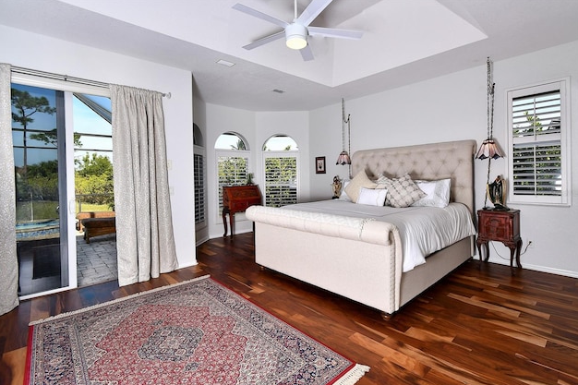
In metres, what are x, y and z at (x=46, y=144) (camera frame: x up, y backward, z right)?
(0.53, -3.12, -2.68)

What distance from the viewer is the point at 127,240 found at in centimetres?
339

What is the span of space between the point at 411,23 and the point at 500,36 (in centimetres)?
100

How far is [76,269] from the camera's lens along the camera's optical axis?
327 cm

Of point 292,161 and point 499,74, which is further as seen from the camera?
point 292,161

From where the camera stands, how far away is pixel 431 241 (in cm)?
283

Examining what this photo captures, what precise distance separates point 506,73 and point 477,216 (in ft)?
6.37

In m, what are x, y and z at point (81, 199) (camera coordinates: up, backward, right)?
(-0.09, -3.45, -2.53)

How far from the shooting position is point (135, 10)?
272 cm

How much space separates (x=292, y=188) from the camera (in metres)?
6.68

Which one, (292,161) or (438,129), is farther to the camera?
(292,161)

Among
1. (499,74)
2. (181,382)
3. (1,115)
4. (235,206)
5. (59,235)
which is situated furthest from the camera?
(235,206)

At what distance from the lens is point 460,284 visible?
3.21 meters

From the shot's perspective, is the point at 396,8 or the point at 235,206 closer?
the point at 396,8

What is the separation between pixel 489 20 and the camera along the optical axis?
114 inches

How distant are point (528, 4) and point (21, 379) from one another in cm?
495

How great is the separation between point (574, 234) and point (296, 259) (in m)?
3.31

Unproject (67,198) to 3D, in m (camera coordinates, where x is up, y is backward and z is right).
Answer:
(-0.06, -3.20, -2.51)

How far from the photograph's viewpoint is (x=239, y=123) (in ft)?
20.6

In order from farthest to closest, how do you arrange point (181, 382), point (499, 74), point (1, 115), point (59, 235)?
point (499, 74), point (59, 235), point (1, 115), point (181, 382)

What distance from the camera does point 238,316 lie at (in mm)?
2540

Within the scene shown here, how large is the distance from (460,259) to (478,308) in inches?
43.9

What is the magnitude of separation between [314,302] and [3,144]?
3.37m
